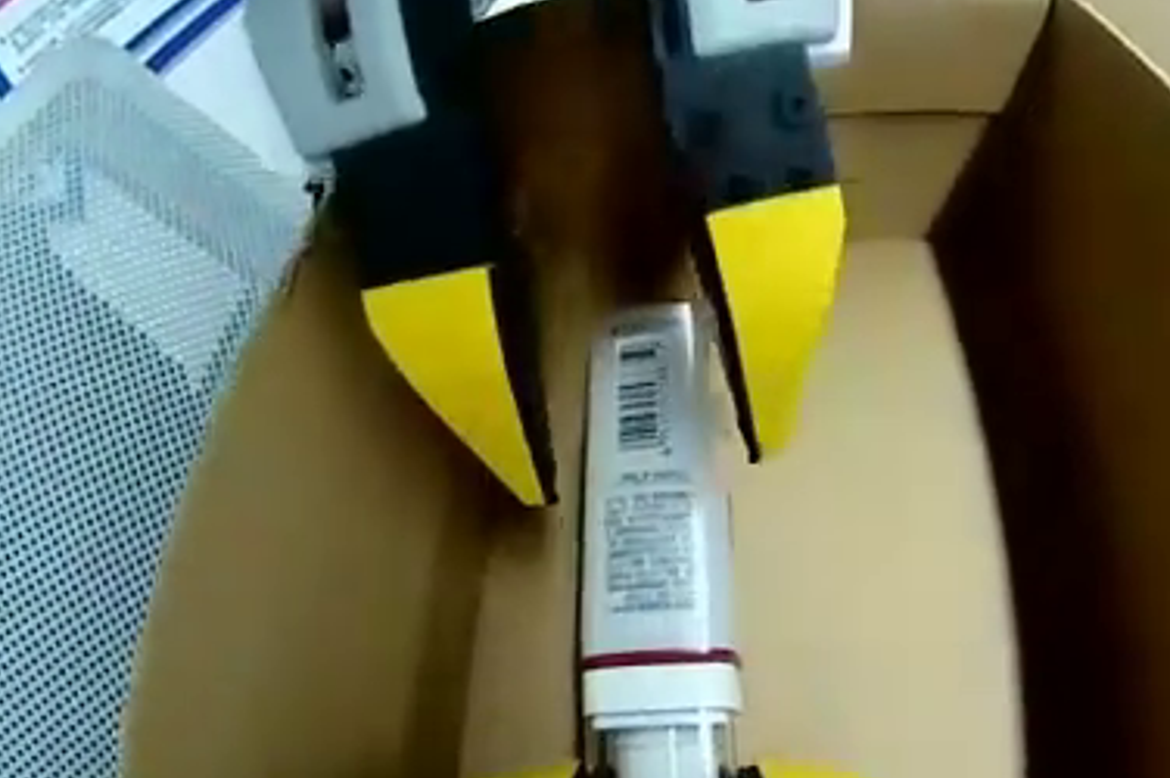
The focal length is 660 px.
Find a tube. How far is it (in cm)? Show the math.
Pixel: (664, 676)
Edge pixels: (583, 600), (729, 592)
Size in pixels = sqrt((729 - 583)^2 + (600 - 592)^2) = 146 px
Real size: about 2.7 cm
Depth = focal length * real size / size in pixels = 660 * 2.7 / 146 = 12.2 cm
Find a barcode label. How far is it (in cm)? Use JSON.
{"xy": [642, 368], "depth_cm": 14.5}
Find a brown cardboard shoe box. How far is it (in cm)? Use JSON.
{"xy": [1134, 552], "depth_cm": 10.2}
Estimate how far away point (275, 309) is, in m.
0.085
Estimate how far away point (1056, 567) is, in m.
0.127
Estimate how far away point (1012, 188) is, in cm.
14.6
